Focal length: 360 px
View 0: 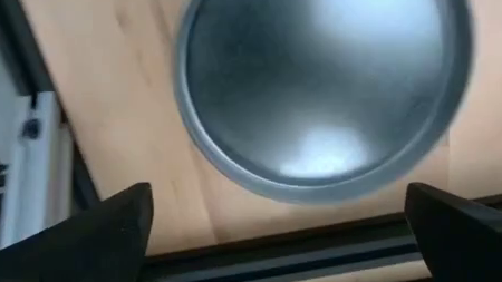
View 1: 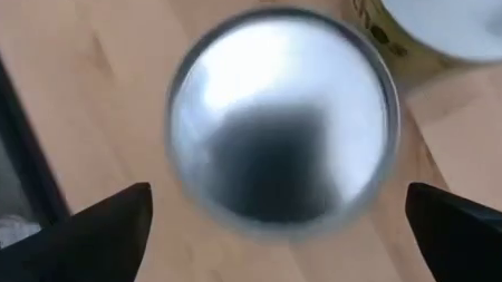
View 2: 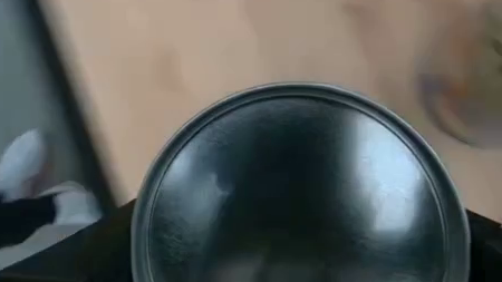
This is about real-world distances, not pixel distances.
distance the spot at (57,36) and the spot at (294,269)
19.7 cm
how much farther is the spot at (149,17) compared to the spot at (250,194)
11.9 cm
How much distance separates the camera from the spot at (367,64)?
17.4 cm
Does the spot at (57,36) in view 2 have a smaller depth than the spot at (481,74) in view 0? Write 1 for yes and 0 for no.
0
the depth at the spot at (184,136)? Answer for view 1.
10.0 cm
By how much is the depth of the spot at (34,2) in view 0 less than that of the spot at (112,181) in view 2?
4.4 cm
